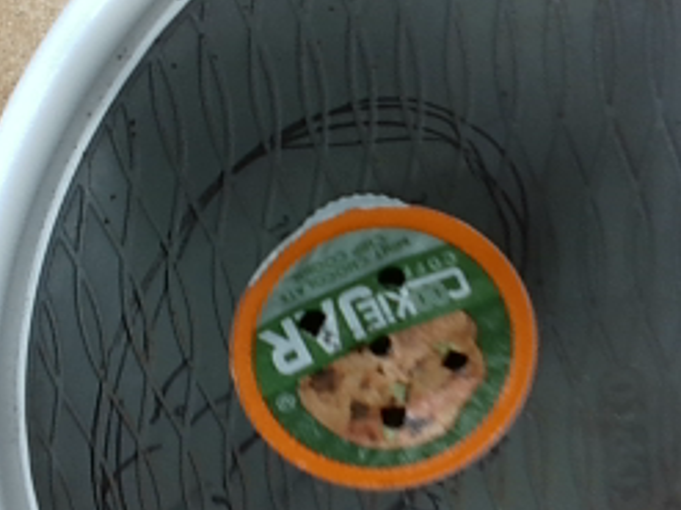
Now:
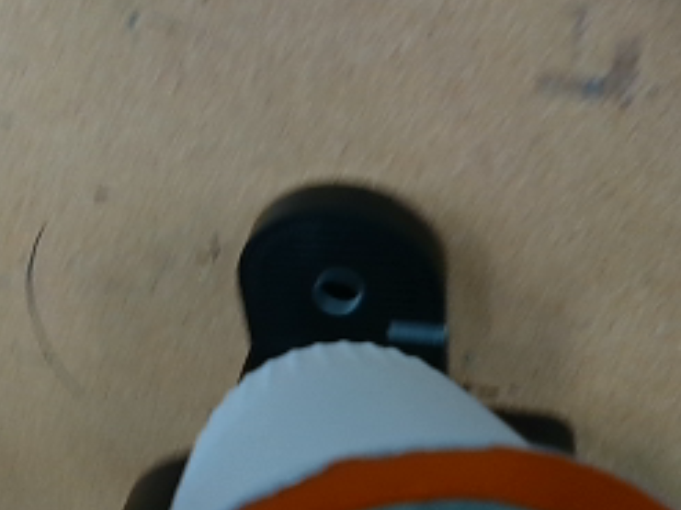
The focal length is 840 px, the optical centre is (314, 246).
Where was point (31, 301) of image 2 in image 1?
out of view
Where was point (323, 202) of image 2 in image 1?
out of view
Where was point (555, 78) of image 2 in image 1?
out of view
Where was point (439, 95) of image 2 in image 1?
out of view
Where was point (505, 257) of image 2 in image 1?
out of view
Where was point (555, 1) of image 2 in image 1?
out of view
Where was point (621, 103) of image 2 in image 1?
out of view
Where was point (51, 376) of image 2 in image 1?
out of view
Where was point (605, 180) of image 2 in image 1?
out of view
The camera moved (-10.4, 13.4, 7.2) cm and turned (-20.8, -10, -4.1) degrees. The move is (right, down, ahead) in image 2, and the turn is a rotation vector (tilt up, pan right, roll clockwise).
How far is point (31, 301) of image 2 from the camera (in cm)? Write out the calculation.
Same point in image 1: out of view, so can't triangulate
Depth by eye ≈ 57.6 cm
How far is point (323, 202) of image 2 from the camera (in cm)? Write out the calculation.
Same point in image 1: out of view, so can't triangulate
Depth by eye ≈ 45.0 cm
